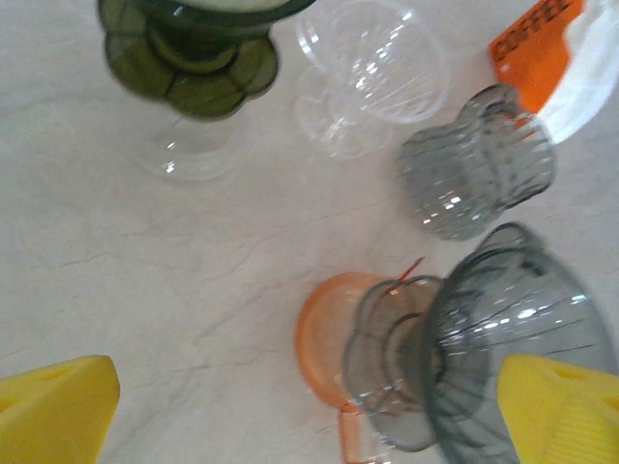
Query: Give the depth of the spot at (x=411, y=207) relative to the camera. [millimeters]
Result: 352 mm
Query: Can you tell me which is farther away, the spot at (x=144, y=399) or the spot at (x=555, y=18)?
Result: The spot at (x=555, y=18)
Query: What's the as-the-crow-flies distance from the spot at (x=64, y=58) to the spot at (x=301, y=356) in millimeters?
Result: 281 mm
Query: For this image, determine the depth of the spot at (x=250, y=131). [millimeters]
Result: 314 mm
